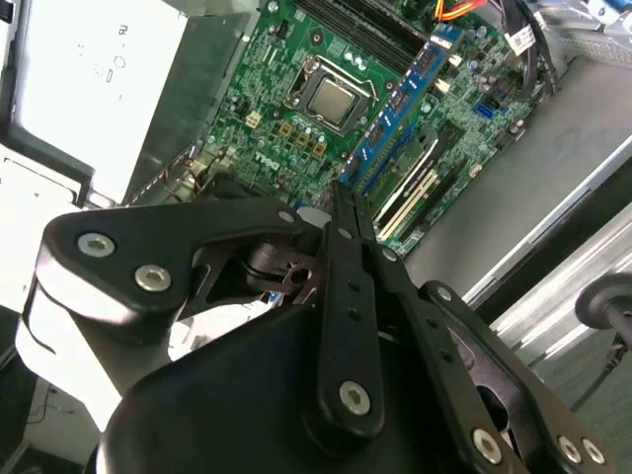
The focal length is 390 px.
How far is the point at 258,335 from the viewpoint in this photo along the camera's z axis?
0.255 feet

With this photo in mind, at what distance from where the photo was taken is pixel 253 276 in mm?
113

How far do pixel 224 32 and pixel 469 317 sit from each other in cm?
26.6

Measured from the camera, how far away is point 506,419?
0.098m

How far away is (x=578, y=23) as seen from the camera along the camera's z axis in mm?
248

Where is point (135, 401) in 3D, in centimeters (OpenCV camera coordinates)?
(-2.6, 2.4, 5.6)

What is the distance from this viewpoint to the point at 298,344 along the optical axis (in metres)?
0.080

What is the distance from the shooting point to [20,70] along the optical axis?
224mm

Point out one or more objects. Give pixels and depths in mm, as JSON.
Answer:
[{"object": "blue stick", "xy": [401, 108], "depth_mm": 173}]

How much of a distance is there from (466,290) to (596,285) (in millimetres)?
255

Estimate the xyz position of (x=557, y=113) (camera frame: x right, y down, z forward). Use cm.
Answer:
(19.7, -9.8, 31.4)

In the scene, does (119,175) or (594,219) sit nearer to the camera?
(594,219)

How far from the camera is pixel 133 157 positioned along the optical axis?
24.7cm

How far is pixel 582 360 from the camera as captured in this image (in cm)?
49.8

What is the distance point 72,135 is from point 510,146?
34.7 cm

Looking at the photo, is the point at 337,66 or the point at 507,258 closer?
the point at 507,258

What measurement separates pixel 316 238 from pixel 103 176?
19.2 cm

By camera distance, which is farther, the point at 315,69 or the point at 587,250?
the point at 587,250
